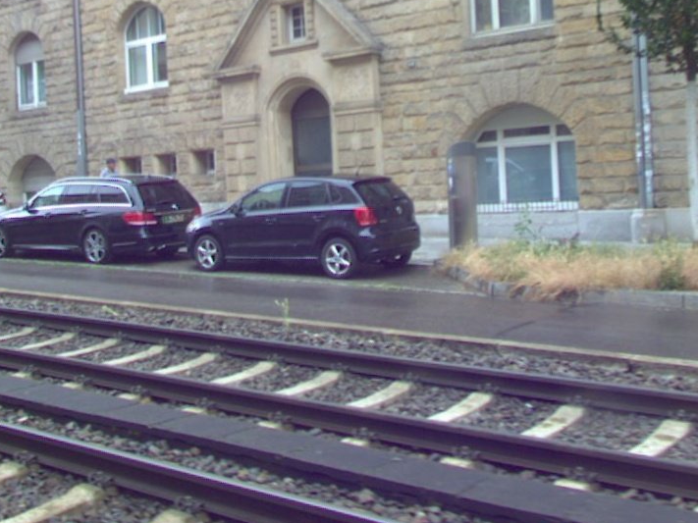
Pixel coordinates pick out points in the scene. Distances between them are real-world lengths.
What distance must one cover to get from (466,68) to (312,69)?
3380 mm

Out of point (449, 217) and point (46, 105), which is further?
point (46, 105)

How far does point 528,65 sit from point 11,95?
1505 cm

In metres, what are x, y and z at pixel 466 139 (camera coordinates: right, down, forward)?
(2.09, -2.13, 17.70)

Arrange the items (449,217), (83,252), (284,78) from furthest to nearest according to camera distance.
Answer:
(284,78) > (449,217) > (83,252)

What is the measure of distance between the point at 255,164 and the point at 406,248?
6.98 meters

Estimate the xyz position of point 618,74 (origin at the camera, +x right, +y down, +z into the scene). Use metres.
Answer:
(4.26, -2.91, 15.84)

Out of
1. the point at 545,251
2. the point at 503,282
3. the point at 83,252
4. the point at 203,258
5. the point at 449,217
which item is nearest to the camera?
the point at 503,282

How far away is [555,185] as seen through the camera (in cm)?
1718

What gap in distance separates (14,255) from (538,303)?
1074 cm

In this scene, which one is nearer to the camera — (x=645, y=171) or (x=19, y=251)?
(x=645, y=171)

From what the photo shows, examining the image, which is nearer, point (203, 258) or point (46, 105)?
point (203, 258)

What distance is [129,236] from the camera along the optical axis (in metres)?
16.1

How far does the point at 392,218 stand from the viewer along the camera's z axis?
542 inches

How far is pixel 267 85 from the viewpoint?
20.0 metres

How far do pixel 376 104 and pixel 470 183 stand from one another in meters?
4.02

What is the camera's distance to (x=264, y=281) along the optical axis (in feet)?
47.2

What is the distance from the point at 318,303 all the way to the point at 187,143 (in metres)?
10.7

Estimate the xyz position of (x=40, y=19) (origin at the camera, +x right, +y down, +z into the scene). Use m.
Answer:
(-8.00, -6.09, 24.42)

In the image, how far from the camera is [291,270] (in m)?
15.4

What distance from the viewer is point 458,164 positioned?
590 inches

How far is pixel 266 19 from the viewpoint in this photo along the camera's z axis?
19.9 metres

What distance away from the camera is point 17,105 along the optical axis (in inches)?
1010
